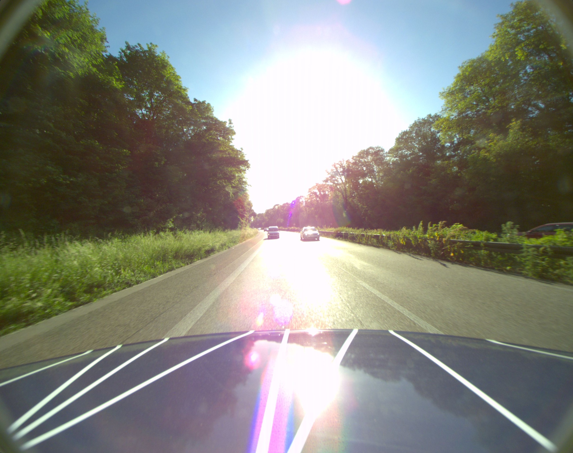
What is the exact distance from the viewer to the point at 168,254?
8.66m

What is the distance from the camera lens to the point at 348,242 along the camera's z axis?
19.0 metres

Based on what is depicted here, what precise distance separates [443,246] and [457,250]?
2.30 feet

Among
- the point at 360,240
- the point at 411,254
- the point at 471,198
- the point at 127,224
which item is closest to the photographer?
the point at 411,254

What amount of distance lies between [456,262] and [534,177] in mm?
18832

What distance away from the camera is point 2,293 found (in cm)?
400

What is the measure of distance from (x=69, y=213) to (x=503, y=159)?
3354 centimetres

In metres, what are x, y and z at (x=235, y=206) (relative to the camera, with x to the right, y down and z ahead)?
(-9.15, -3.96, 35.19)

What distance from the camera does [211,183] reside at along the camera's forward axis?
2416 centimetres

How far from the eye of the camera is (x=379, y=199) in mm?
46757

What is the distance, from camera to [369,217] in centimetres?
5072

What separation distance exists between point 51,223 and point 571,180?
3291cm

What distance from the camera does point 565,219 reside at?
17.4 meters

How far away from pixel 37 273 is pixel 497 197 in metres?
33.7

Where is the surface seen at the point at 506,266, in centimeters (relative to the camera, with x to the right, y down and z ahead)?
(652, 111, 599)

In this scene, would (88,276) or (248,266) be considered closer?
(88,276)

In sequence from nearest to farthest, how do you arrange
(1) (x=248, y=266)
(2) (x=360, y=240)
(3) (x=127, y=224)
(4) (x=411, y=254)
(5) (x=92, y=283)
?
(5) (x=92, y=283) < (1) (x=248, y=266) < (4) (x=411, y=254) < (3) (x=127, y=224) < (2) (x=360, y=240)

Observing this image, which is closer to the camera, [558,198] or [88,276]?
[88,276]

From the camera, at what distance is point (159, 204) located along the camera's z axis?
14.6 meters

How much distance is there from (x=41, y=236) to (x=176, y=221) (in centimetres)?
1049

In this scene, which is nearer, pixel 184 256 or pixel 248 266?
pixel 248 266

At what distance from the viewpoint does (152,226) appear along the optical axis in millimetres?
13684

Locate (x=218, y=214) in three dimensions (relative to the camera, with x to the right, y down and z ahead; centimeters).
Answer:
(-1000, -205, 2910)
